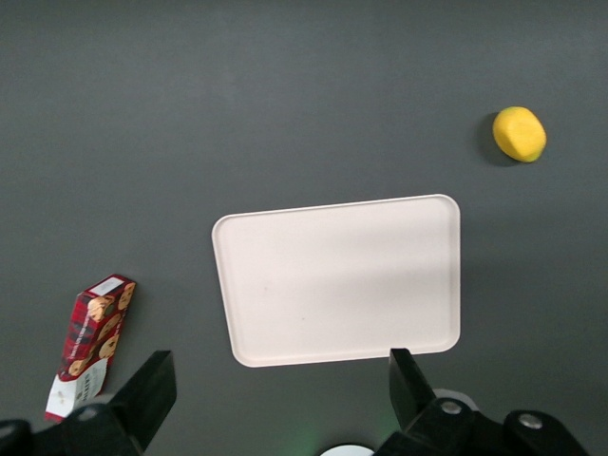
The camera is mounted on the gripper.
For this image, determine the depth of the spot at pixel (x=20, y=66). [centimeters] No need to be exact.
~52 centimeters
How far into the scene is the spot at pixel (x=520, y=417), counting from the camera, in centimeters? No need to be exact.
~10 centimeters
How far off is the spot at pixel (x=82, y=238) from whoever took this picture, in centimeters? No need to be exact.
~58 centimeters
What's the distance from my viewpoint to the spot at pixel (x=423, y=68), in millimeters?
~509 millimeters
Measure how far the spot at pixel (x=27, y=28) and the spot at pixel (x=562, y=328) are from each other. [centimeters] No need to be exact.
~92 centimeters
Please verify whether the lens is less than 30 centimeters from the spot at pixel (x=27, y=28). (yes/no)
no
